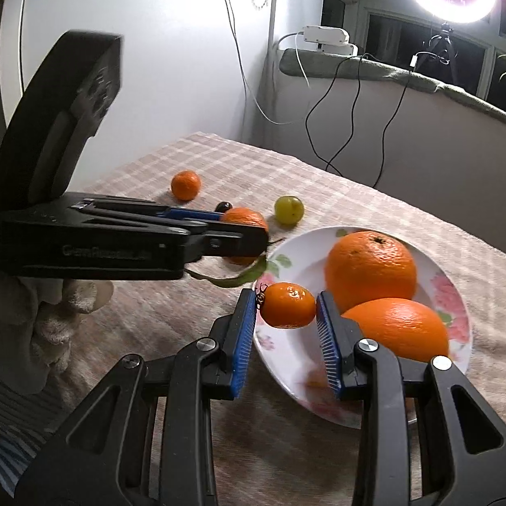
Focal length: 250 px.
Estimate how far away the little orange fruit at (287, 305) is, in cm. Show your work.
Real size ≈ 2.2 cm
Edge pixels: (287, 282), (287, 328)
Size in pixels = 328 - 282 = 46 px
Distance from the camera = focal length · real size / size in pixels = 250 · 2.2 / 46 = 12.0 cm
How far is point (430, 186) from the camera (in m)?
0.549
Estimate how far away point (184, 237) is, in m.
0.082
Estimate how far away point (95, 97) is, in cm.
7.9
